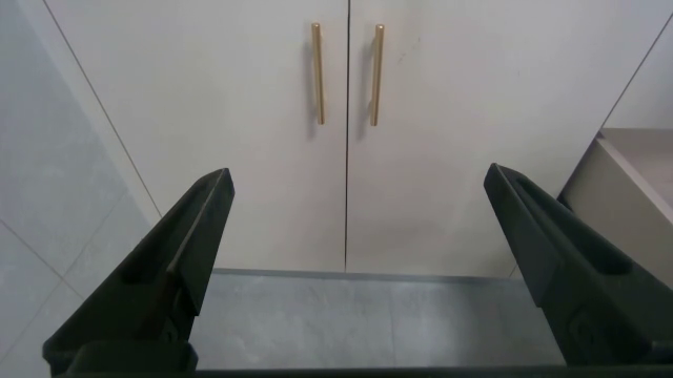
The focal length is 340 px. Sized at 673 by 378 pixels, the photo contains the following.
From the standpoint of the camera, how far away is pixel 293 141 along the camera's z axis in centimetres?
59.1

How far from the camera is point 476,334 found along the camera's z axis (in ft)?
2.845

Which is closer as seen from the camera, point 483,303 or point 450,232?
point 450,232

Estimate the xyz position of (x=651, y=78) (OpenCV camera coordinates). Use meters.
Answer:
(0.464, -0.170, 0.481)

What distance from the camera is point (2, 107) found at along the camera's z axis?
449mm

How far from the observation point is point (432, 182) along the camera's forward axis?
0.641 m

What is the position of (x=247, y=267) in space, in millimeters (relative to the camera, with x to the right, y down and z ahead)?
(-219, 187, 873)

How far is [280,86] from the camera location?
51.9 centimetres

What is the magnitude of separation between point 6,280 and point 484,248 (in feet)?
2.809

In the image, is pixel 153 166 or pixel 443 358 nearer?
pixel 153 166

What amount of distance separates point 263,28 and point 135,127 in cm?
30.5

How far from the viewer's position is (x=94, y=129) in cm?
59.9

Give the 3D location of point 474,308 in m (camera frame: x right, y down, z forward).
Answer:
(0.386, 0.310, 0.915)

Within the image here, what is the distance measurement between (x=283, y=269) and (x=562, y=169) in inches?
25.64

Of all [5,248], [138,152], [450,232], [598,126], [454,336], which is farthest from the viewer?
[454,336]

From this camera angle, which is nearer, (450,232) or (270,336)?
(450,232)

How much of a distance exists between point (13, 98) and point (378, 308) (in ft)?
2.788

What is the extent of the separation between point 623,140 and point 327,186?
515mm

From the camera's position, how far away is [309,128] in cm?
57.2

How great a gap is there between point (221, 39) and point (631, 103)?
0.622m

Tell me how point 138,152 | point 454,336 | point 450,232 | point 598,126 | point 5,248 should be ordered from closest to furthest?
point 5,248, point 598,126, point 138,152, point 450,232, point 454,336

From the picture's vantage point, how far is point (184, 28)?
46.6 cm

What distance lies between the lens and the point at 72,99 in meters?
0.551
